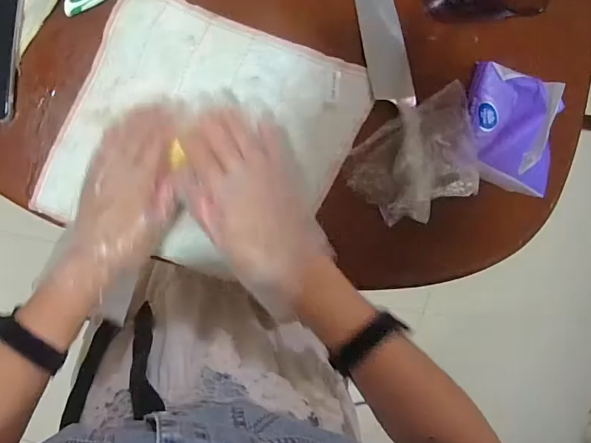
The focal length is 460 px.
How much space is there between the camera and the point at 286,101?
1.434 feet

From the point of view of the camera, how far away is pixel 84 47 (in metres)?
0.389

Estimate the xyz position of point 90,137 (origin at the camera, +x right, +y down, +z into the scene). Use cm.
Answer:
(-19.8, -8.4, 40.6)

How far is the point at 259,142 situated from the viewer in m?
0.395

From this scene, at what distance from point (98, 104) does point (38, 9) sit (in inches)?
4.89

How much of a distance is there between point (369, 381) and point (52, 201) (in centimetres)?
35.2

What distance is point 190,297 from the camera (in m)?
0.541

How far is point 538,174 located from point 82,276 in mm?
455

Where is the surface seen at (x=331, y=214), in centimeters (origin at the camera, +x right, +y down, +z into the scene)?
(3.7, -0.7, 46.7)

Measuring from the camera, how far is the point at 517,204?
510 millimetres

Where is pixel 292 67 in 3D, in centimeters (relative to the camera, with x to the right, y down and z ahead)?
(0.0, -15.3, 43.4)

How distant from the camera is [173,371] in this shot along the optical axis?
0.391 metres

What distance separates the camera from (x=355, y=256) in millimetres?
483

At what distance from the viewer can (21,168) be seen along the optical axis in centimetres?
40.0

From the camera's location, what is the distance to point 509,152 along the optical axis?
0.424m

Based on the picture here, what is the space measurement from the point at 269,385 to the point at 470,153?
29.7 cm
